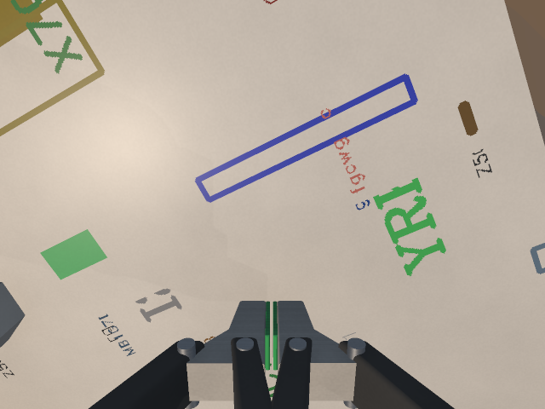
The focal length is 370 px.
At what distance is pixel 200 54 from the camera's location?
0.105 meters

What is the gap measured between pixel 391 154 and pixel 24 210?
0.395ft

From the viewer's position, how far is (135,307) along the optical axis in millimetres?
134

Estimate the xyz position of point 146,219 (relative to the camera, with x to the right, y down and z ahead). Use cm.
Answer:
(-4.2, 0.5, 12.2)

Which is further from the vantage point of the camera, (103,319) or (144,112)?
(103,319)

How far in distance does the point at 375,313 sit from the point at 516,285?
47 mm

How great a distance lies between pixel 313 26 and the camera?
101 mm

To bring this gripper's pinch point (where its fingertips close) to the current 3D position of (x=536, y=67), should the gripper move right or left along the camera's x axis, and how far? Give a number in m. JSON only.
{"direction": "right", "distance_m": 0.074}

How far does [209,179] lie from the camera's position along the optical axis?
11.7 centimetres

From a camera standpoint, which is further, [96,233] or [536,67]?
[96,233]

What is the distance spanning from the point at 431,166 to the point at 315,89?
0.042 metres

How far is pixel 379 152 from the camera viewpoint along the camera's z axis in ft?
0.365

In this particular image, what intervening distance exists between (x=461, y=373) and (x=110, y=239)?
0.444 feet

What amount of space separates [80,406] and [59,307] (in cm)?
4.8

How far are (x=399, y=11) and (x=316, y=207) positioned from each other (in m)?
0.059

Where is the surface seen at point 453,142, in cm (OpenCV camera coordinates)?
(5.3, -1.8, 10.9)

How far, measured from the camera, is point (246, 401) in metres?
0.078

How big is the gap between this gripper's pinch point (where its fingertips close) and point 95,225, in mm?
66

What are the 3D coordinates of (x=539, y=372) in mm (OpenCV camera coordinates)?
(97, 61, 135)

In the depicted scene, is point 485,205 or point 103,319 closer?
point 485,205

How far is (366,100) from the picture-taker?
10.7 centimetres

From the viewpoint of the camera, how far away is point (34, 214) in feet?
0.407

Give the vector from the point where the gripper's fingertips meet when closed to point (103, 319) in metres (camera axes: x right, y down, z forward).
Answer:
(-0.062, 0.006, 0.016)

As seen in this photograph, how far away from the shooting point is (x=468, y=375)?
137mm
